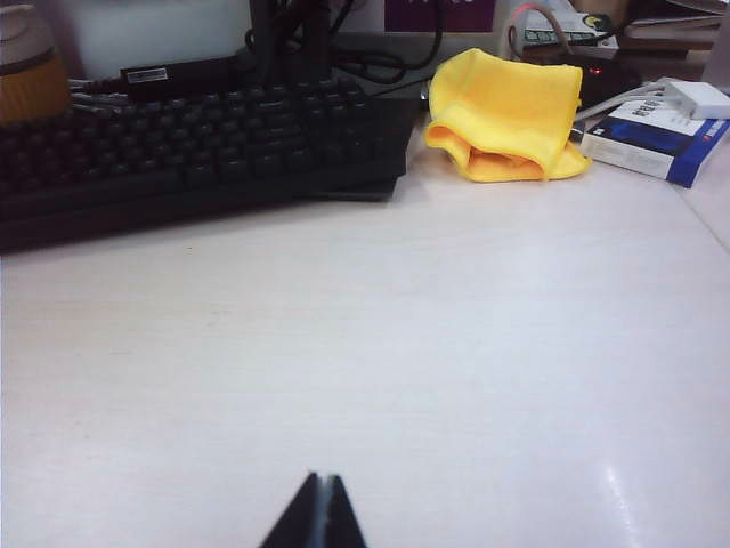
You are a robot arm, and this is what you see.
Can you tell if the surface at (167, 467) is more than 170 millimetres away from the camera? Yes or no?
Answer: Yes
How much distance separates the camera from the surface at (659, 54)? No need to be exact. Spell it out.
Answer: Six hundred sixteen millimetres
Distance of the surface at (617, 399) relative to the surface at (659, 54)? No need to be exact. Spell it out.
Answer: Five hundred twenty-nine millimetres
Report the depth value at the surface at (303, 408). No need to be exact. Spell it out.
Answer: Two hundred fifty-five millimetres
Quick one: depth of the surface at (617, 399)? No need to be exact. Spell it out.
Answer: Two hundred fifty-eight millimetres
What's the z-distance of the surface at (594, 489) from the camera? No need to be exact. Spell it out.
Answer: Two hundred twenty-one millimetres
